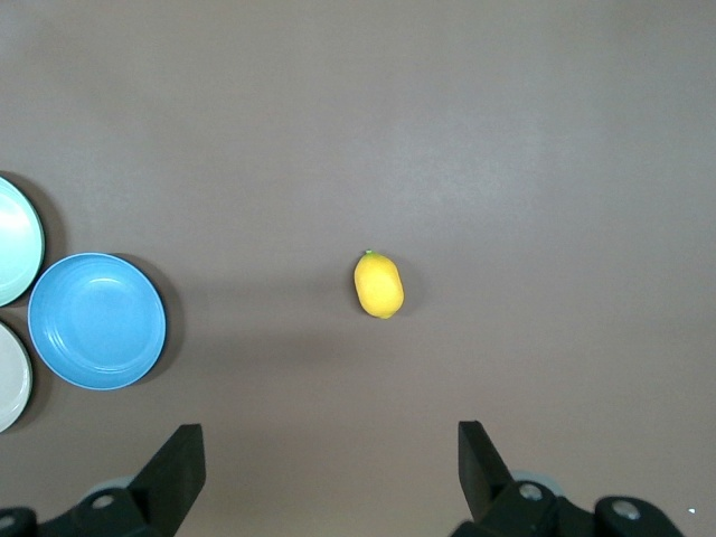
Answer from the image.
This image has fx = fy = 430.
* **the spot at pixel (34, 132)/the spot at pixel (163, 484) closer to camera:** The spot at pixel (163, 484)
* **the spot at pixel (690, 387) depth value:** 60.0 cm
* **the spot at pixel (346, 429) range from camera:** 63.0 cm
* **viewer distance to the spot at pixel (604, 446):** 61.5 cm
* **the spot at pixel (285, 385) depth (from camera):** 62.7 cm
* **measured depth of the spot at pixel (618, 432):** 61.2 cm
